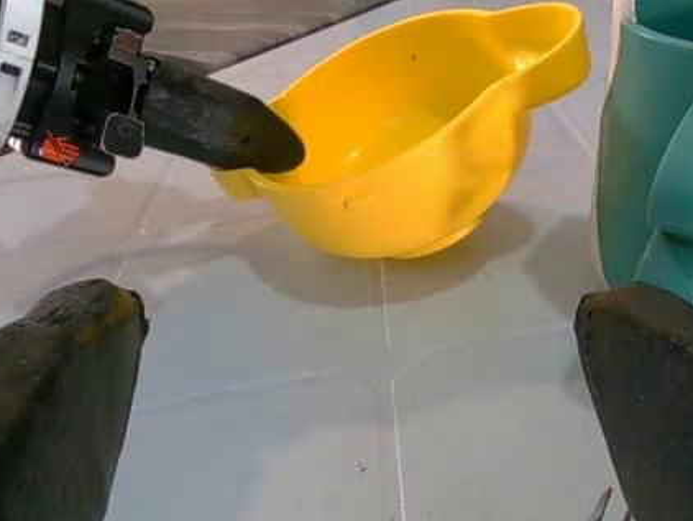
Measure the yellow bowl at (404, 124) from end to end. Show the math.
Actual size ≈ 11.1 cm
Opposite edges: (312, 241), (492, 13)
Size in the image = √((492 − 312)² + (241 − 13)²) = 290 px
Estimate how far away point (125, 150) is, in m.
0.21
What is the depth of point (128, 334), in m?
0.09
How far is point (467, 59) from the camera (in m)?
0.27
